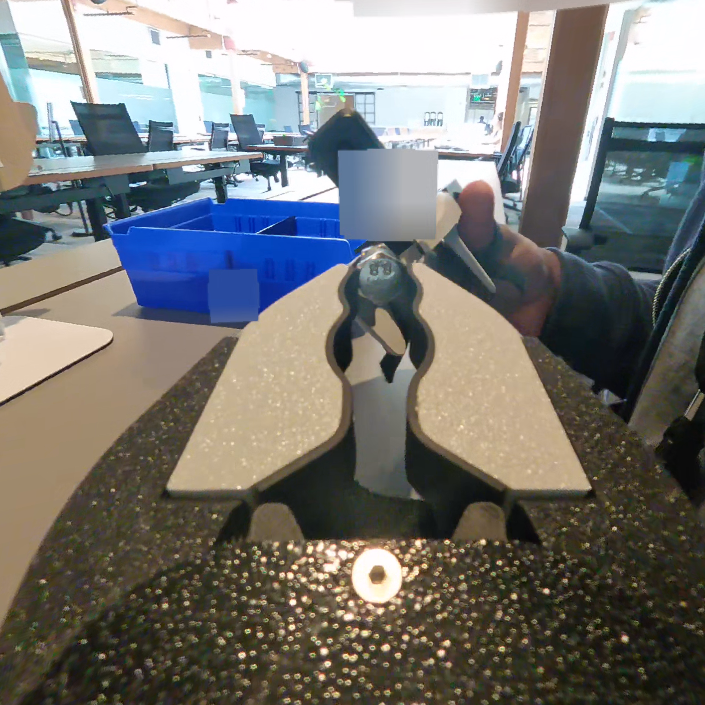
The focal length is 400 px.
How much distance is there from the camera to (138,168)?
207.3 cm

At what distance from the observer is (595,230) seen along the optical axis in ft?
4.67

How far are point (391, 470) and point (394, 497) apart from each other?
0.080ft

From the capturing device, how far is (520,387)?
0.261ft

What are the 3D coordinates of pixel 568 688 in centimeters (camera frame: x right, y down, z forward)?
(2.2, 3.3, 4.4)

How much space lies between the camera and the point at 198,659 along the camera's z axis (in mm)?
48

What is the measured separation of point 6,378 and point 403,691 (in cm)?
44.6

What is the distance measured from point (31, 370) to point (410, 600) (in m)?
0.44

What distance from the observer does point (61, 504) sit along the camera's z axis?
0.864 ft

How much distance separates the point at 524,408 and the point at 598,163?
5.636ft

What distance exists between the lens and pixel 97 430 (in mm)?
319

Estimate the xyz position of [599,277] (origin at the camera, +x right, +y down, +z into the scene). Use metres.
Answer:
(0.195, -0.060, 0.296)

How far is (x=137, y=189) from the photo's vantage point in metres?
2.49

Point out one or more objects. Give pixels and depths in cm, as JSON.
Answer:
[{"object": "bolt", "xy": [378, 277], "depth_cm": 13.3}, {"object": "table", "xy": [33, 422], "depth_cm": 33.0}, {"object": "blue divided bin", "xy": [235, 246], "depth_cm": 42.8}]

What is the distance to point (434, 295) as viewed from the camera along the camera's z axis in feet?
0.35

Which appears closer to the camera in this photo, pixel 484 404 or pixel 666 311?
pixel 484 404

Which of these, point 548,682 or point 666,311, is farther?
point 666,311
